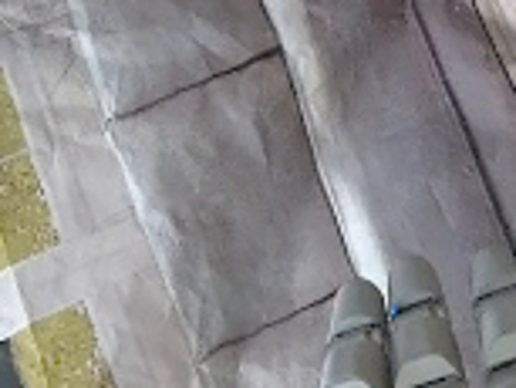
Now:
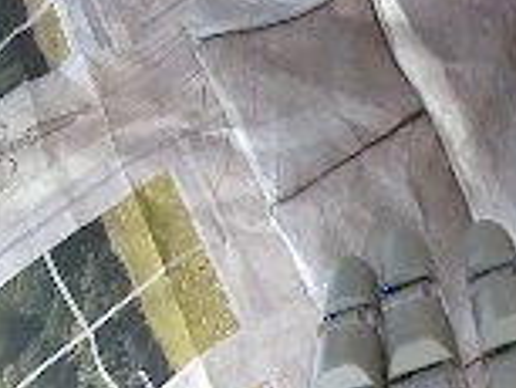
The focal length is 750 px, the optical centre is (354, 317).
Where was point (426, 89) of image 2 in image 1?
[285, 28]
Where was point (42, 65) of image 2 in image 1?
out of view
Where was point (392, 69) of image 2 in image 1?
[253, 0]
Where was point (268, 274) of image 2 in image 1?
[97, 192]
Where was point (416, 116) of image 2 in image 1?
[271, 53]
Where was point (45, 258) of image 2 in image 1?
out of view
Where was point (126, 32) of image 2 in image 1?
out of view
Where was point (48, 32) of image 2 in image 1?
out of view
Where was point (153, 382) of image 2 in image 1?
out of view
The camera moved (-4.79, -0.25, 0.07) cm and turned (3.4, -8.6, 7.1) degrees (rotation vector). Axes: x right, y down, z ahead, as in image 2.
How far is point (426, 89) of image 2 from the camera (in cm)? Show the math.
Match in image 1: (285, 28)
Lens distortion: small, but non-square pixels can throw off triangulation
Estimated depth ≈ 61.7 cm
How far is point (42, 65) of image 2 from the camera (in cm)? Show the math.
Match in image 1: out of view, so can't triangulate
Estimated depth ≈ 74.8 cm
